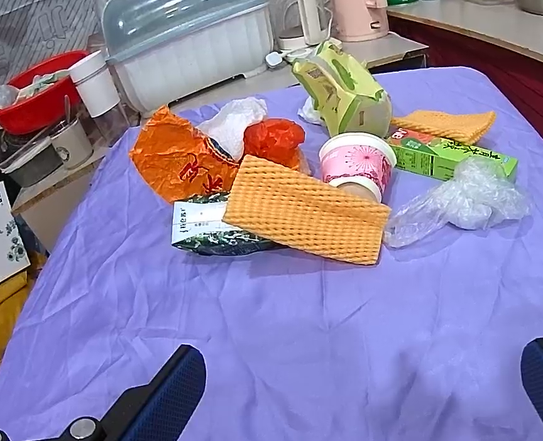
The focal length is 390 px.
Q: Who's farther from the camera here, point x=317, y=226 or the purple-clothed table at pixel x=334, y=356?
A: Point x=317, y=226.
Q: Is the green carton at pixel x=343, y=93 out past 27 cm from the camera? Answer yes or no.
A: Yes.
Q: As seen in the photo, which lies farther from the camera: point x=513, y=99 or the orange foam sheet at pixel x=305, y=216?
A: Point x=513, y=99.
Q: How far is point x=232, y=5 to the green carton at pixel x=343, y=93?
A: 54.9 cm.
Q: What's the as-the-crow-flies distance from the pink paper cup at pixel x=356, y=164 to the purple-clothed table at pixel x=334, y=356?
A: 18.4 cm.
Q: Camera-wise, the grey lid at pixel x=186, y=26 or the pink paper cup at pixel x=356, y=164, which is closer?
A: The pink paper cup.
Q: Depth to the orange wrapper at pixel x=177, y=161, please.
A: 39.9 cm.
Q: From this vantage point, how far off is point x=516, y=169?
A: 33.9 cm.
